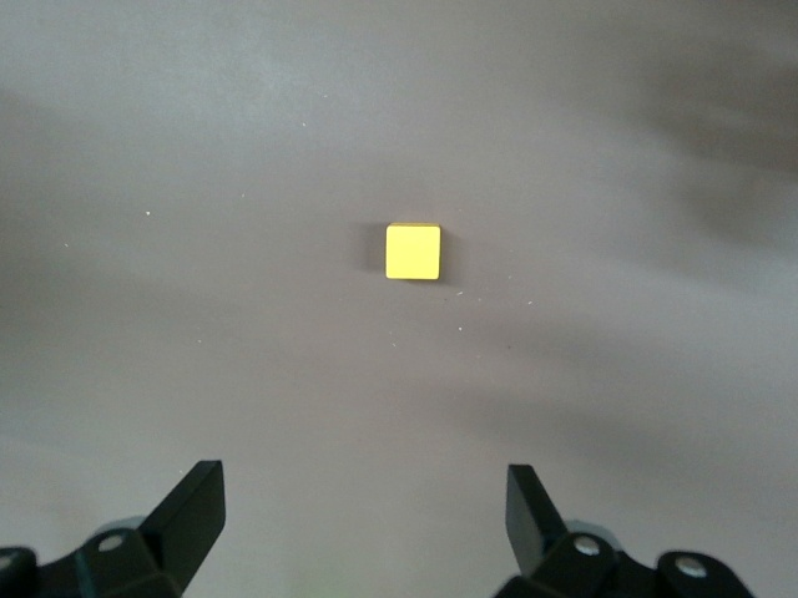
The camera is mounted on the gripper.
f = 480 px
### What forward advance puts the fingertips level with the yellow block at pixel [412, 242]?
About 30 centimetres.

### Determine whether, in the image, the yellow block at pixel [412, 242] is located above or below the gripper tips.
In the image, the yellow block at pixel [412, 242] is above the gripper tips.

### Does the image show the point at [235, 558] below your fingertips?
Yes.

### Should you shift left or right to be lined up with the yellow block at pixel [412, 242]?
Confirmed: right.

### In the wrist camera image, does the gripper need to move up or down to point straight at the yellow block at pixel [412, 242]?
That's a move up.

